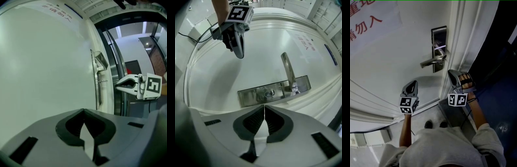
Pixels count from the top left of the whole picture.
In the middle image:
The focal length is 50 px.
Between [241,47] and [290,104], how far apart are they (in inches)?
10.98

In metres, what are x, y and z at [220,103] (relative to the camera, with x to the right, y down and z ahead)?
(-0.195, 0.099, 0.217)

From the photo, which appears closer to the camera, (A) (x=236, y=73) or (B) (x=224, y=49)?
(A) (x=236, y=73)

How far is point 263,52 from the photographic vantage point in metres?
0.23

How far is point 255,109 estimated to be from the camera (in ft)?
0.27

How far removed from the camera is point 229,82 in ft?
0.74

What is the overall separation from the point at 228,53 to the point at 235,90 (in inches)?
9.46

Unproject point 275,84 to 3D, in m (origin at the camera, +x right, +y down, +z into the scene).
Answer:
(0.065, 0.006, 0.185)

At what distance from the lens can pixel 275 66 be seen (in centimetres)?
20.5

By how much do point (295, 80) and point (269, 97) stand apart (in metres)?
0.11

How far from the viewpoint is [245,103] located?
0.634 ft

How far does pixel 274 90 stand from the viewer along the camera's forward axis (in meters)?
0.18

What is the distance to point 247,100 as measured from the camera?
0.19 m

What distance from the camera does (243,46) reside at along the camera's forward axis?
0.18 metres

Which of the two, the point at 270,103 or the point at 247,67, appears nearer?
the point at 270,103

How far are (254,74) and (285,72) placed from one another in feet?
0.46

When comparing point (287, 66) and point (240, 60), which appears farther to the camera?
point (240, 60)
